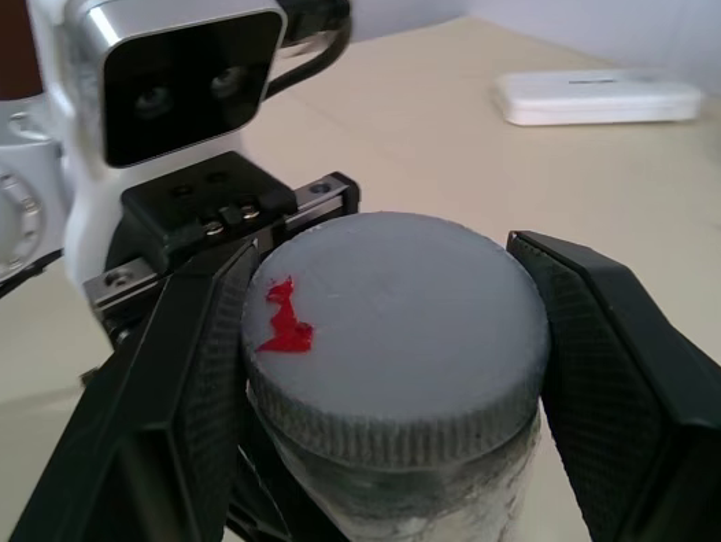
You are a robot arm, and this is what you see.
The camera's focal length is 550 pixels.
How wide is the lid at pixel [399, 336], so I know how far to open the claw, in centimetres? 4.4 cm
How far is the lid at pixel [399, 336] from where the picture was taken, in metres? 0.080 m
